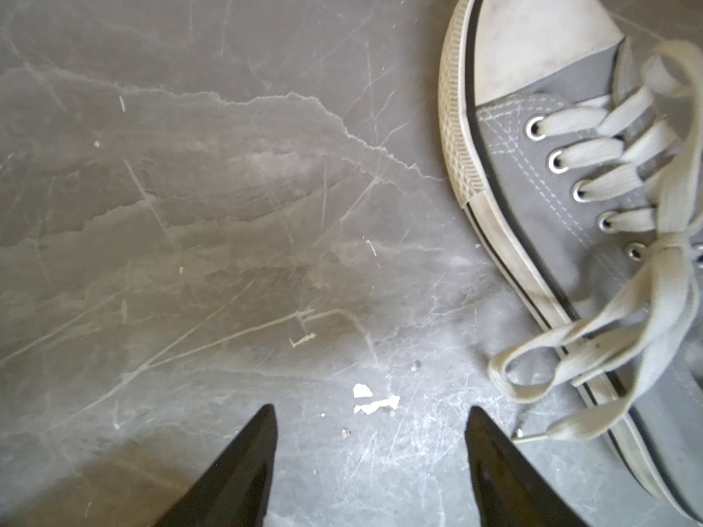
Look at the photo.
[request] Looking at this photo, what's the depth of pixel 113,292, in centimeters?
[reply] 15.3 centimeters
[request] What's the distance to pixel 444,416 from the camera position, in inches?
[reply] 6.0 inches
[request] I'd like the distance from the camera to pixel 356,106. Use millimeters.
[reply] 151 millimeters
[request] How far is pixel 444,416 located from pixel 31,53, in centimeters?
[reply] 27.0 centimeters
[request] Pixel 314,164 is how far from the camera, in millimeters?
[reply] 152 millimeters
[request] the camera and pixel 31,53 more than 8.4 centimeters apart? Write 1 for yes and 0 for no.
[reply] 1
